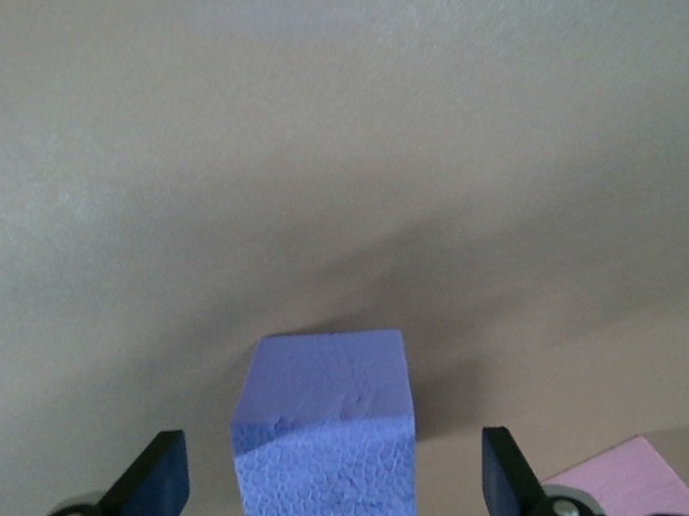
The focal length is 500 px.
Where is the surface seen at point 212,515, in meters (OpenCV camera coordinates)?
(-0.062, 0.121, 0.239)

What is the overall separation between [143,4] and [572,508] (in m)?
0.192

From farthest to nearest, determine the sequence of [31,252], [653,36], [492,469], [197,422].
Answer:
[197,422], [31,252], [653,36], [492,469]

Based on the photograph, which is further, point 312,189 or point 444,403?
point 444,403

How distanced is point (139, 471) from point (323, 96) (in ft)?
0.426

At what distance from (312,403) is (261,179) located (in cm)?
8.4

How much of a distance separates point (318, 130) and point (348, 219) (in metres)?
0.035

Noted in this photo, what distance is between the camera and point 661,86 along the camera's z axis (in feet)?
0.575

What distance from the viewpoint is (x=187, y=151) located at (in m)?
0.186

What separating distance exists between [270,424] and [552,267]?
12.5cm

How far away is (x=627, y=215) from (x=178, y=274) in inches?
7.01

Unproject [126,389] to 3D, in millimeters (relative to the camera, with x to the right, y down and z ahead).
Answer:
(-93, 56, 218)

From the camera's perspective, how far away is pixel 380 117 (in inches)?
7.13

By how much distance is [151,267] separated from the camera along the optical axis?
0.201 m

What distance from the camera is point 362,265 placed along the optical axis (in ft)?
0.652

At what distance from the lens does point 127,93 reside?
0.180 meters

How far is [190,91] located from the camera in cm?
17.9

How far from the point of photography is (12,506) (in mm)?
238

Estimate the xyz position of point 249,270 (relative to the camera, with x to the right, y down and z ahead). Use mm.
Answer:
(-37, 5, 200)

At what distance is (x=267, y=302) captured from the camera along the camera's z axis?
205mm

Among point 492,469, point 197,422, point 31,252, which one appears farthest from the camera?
point 197,422

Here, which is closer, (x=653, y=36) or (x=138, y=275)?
(x=653, y=36)
